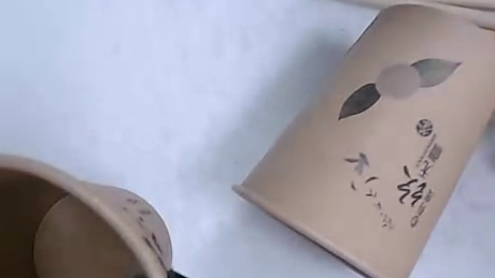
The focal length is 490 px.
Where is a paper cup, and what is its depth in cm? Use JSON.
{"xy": [361, 175], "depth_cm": 15.1}
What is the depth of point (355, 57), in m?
0.167
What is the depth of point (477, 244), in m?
0.192
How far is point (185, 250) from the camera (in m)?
0.226
